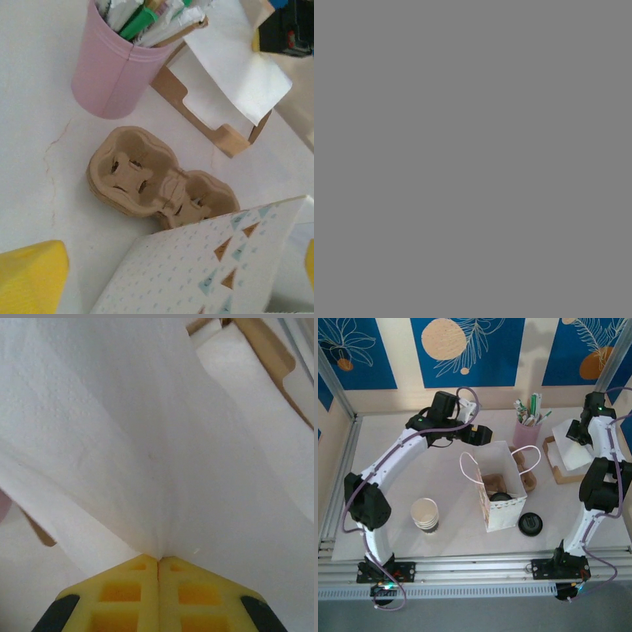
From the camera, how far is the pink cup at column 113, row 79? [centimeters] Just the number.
31.5
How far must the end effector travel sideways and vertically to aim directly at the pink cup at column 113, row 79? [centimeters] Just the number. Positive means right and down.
(-8.8, -2.2)
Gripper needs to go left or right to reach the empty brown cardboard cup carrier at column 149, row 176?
left
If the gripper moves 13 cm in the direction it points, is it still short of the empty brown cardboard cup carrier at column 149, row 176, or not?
Yes
